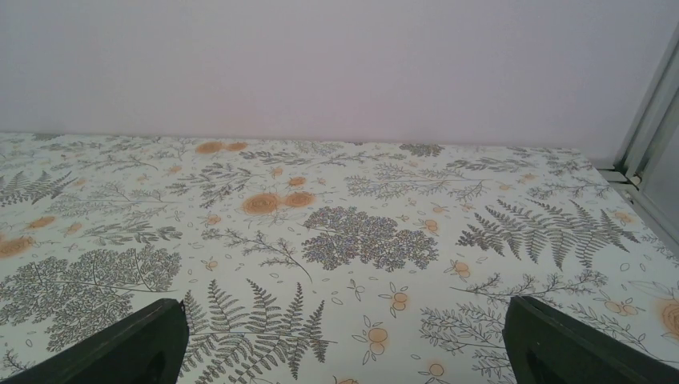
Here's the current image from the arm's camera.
* **the spot at (628, 32) depth from viewpoint:** 36.8 centimetres
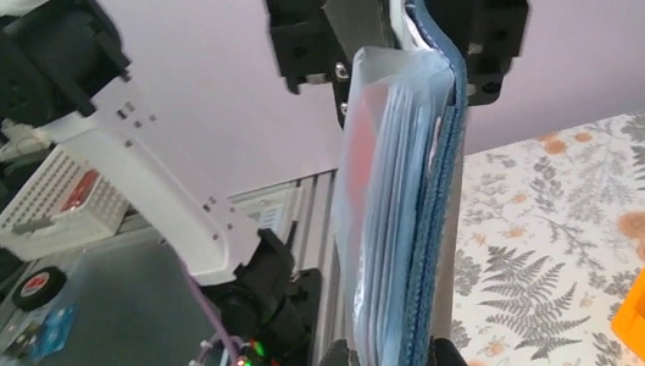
* **the spot at (550, 317) depth from viewpoint:** 49.3 centimetres
